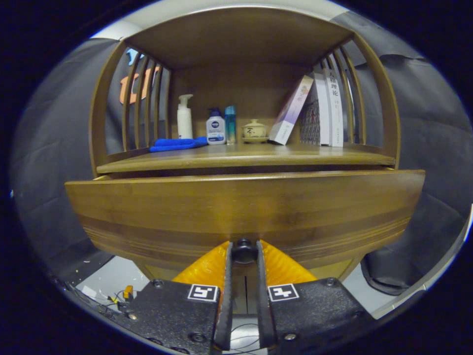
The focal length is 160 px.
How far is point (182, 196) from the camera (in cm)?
13.9
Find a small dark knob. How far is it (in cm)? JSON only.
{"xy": [244, 250], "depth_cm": 13.2}
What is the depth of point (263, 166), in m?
0.19
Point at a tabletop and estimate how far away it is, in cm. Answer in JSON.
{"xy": [246, 157], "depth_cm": 19.3}
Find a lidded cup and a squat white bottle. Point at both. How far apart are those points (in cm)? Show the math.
Lidded cup: at (254, 129), depth: about 45.2 cm
Squat white bottle: at (216, 127), depth: about 48.4 cm
Difference across the image: about 12.3 cm
Depth difference = 48.4 - 45.2 = 3.2 cm
Distance = sqrt(difference across the image^2 + depth difference^2) = sqrt(12.3^2 + 3.2^2) = 12.7 cm
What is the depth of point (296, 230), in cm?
15.5
